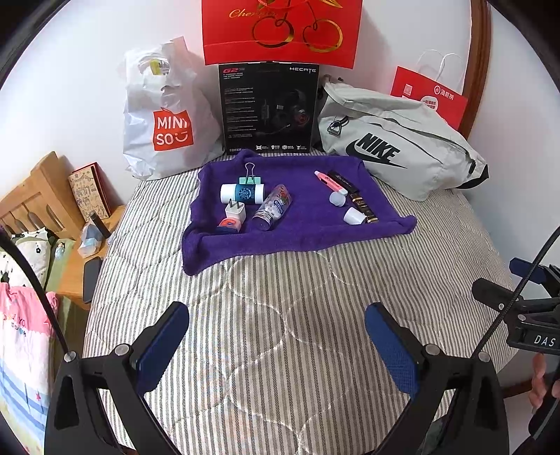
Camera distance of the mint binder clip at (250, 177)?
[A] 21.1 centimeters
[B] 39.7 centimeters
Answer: B
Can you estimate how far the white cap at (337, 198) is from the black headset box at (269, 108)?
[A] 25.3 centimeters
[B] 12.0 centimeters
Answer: A
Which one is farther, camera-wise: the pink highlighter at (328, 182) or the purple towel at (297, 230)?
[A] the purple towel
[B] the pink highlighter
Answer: B
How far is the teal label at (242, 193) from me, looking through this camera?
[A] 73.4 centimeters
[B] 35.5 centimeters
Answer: B
